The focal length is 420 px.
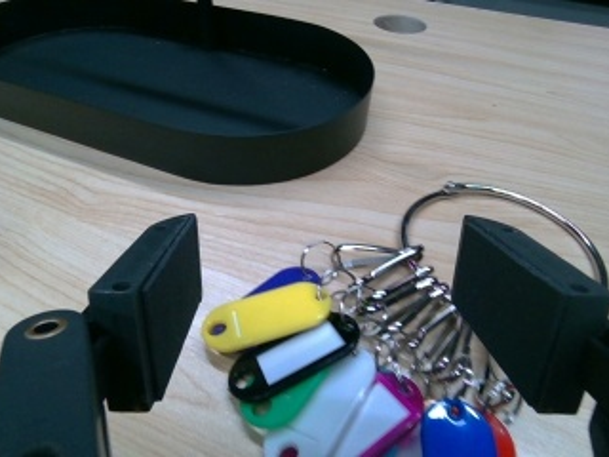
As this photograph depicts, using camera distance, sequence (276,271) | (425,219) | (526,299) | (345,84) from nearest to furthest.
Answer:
(526,299) < (276,271) < (425,219) < (345,84)

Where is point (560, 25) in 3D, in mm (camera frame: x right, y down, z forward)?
(250, -199, 408)

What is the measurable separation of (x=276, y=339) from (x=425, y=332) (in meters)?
0.052

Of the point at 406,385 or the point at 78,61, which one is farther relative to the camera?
the point at 78,61

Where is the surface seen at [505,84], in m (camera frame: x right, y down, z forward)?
(0.149, -0.107, 0.309)

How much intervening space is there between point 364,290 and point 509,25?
1.205 feet

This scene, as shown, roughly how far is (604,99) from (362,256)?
24.5cm

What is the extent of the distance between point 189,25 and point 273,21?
0.075 meters

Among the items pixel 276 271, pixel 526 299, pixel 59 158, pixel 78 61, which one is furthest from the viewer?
pixel 78 61

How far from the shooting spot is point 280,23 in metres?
0.299

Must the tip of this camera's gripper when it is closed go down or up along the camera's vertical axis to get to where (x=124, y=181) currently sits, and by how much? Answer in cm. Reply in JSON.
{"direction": "up", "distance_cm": 3.1}

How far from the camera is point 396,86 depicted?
0.300 metres

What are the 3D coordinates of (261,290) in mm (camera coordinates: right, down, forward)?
(-17, 24, 162)

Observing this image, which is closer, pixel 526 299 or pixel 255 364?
pixel 526 299

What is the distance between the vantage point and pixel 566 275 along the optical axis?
0.235 ft

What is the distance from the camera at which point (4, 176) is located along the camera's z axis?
0.212 metres

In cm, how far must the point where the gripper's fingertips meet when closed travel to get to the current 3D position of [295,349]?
4.3

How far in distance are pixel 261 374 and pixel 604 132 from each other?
0.266m

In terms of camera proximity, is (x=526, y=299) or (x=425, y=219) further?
(x=425, y=219)

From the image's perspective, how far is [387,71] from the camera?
0.318 meters

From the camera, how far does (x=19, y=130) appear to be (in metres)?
0.241

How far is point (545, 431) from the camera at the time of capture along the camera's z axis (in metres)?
0.132

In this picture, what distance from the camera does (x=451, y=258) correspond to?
0.183 m

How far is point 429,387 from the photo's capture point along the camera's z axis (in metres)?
0.129

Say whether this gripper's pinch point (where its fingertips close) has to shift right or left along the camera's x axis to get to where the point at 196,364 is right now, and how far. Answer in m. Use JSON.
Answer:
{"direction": "left", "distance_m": 0.043}

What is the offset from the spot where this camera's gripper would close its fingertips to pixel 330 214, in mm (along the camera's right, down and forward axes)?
(6, -13, 88)

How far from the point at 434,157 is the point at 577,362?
0.599 ft
